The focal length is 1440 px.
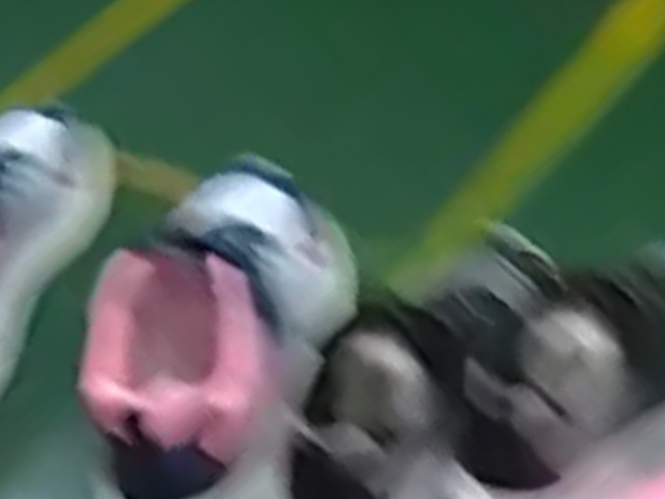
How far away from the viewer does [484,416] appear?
0.66 meters

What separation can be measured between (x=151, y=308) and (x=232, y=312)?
4.2 centimetres

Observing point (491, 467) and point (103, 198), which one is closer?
point (491, 467)

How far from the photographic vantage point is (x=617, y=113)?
943 millimetres

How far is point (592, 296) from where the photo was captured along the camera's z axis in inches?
26.19

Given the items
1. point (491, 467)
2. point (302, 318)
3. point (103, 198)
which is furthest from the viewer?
point (103, 198)

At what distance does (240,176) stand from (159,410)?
0.714ft

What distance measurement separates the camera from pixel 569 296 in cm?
67.3

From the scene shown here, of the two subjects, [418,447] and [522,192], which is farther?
[522,192]

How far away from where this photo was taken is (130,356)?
2.345 feet

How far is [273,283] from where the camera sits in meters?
0.78

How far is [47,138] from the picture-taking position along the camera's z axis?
2.967ft

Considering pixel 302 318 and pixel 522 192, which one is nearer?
pixel 302 318

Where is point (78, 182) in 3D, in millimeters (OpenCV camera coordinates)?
(-158, -42, 901)

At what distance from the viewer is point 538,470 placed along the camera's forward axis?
0.67m

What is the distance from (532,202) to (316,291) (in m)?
0.18

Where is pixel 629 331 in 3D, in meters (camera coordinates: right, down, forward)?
(0.137, 0.038, 0.658)

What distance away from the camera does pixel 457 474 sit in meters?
0.69

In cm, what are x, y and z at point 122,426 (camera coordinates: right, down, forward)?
(-9.5, 8.0, 65.9)

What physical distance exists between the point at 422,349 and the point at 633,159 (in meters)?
0.30

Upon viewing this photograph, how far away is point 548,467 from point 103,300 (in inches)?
9.22

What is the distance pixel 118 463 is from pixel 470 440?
0.17 m

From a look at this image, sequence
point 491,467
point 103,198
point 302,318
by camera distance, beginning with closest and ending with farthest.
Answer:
point 491,467
point 302,318
point 103,198
